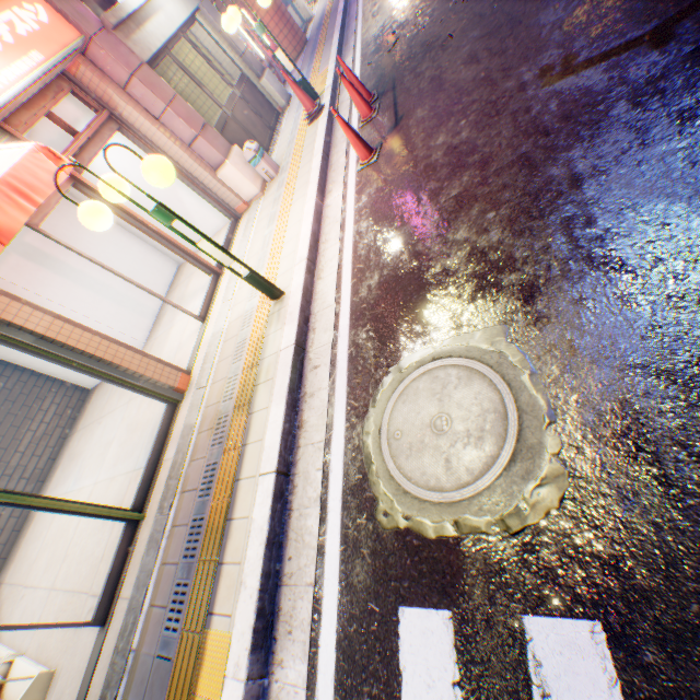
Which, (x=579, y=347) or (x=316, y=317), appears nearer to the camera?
(x=579, y=347)

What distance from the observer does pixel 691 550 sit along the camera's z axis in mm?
1484

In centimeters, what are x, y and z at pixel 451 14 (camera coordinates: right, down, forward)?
(165, -548, 572)

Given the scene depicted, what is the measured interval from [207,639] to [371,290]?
3350 mm

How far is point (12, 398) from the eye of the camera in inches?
315

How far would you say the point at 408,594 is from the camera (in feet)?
7.00

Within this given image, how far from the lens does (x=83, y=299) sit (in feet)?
23.4

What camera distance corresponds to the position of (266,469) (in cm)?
320

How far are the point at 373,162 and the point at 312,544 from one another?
4.88 meters

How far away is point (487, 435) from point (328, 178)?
5.14 m

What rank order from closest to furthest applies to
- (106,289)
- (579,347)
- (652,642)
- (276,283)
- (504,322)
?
(652,642) < (579,347) < (504,322) < (276,283) < (106,289)

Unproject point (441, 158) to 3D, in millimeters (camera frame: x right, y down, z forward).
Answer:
(1052, -2211, 4031)

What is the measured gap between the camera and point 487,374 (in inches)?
96.5

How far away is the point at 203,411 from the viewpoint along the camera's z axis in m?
4.54

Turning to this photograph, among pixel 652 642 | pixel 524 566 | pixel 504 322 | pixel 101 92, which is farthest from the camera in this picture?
pixel 101 92

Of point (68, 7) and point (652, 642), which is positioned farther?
point (68, 7)

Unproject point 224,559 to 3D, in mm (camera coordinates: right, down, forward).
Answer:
(-1080, 1806, 3018)

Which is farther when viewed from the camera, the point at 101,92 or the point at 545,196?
the point at 101,92

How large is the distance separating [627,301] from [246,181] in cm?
687

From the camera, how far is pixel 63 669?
12.8ft

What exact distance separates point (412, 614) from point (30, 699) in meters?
4.75

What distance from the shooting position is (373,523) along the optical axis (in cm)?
250

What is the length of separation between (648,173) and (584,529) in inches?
91.8
